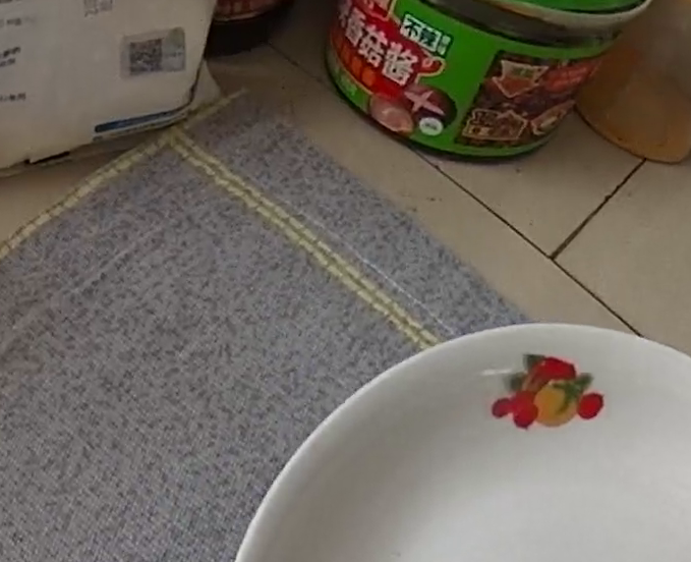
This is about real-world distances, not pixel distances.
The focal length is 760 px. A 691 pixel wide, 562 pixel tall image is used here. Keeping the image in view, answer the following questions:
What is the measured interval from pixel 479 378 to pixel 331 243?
0.255 ft

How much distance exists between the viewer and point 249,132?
231 mm

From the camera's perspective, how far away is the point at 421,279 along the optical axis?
212 millimetres

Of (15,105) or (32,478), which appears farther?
(15,105)

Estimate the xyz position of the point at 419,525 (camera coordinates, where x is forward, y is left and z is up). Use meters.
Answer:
(0.144, -0.014, -0.048)

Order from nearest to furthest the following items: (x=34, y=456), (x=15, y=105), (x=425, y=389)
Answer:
(x=425, y=389), (x=34, y=456), (x=15, y=105)

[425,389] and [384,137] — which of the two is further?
[384,137]

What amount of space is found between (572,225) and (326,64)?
0.326 feet

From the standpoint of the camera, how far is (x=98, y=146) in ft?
0.715

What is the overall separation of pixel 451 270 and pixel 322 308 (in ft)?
0.133

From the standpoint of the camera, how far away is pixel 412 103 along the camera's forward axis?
0.228m

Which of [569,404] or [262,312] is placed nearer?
[569,404]

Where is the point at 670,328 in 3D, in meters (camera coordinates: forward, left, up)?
(0.226, -0.102, -0.012)

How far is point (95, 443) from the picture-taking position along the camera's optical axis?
0.555ft

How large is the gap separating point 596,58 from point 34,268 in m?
0.171

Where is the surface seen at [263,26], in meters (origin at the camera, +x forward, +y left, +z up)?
(0.248, 0.030, 0.087)

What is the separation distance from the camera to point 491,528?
0.149 metres

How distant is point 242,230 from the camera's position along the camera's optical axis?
0.690 feet

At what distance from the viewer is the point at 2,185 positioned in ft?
0.678

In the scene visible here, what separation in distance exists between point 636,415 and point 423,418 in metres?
0.052

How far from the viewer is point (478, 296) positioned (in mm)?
213

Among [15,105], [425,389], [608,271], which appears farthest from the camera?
[608,271]
